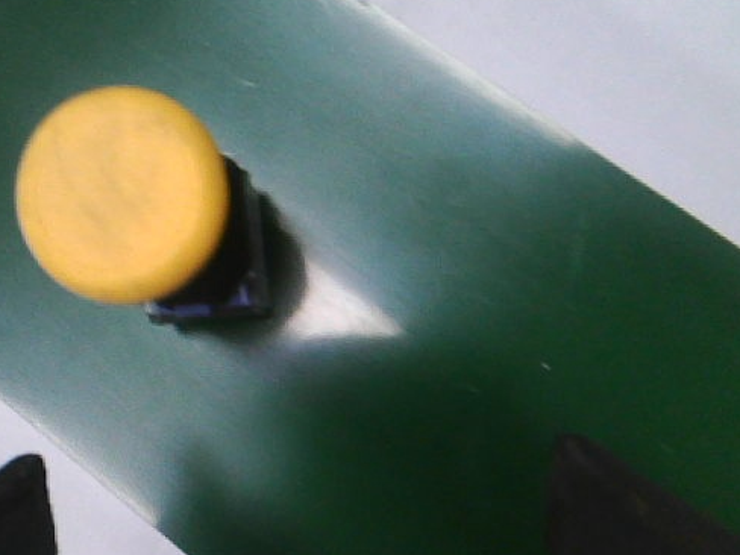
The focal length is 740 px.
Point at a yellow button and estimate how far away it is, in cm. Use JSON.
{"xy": [123, 188], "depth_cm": 12.9}
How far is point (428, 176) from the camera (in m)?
0.195
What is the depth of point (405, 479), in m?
0.189
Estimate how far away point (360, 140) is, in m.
0.198
